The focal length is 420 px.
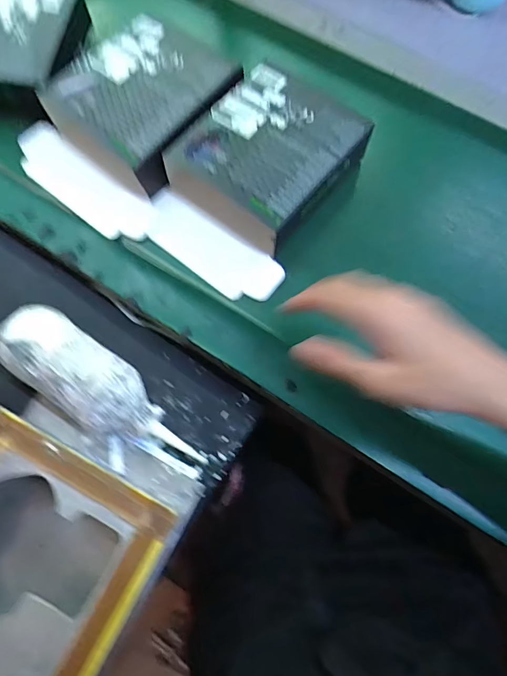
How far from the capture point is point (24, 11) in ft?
1.635

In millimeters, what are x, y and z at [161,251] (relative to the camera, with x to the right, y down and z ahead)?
(-106, -99, 477)

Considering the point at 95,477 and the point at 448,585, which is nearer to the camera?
the point at 95,477

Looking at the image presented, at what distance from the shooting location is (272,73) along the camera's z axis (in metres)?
0.474

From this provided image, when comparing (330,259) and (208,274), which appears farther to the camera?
(330,259)

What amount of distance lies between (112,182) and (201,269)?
15.8 cm

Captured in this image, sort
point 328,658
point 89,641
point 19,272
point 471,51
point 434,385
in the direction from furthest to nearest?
1. point 471,51
2. point 19,272
3. point 328,658
4. point 89,641
5. point 434,385

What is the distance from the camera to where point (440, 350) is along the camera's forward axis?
277mm

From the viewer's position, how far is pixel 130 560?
34.9cm

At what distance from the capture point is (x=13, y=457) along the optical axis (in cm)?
37.8

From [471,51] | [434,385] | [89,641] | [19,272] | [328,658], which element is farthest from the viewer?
[471,51]

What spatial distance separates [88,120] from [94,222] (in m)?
0.111

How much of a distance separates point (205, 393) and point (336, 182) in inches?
10.96

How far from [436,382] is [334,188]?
282mm

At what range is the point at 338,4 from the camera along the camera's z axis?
59.5 cm

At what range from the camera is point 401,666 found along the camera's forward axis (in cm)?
41.2

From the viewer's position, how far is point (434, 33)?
577 mm

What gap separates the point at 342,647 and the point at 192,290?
1.288 ft

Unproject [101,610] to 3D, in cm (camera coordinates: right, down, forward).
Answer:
(-12.4, 22.3, 34.0)

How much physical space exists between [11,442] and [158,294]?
0.659ft

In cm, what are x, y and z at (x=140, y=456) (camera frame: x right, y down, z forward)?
(-11.7, 12.2, 43.0)

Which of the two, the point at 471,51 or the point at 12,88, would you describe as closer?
the point at 12,88

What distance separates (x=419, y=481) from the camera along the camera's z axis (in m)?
0.399
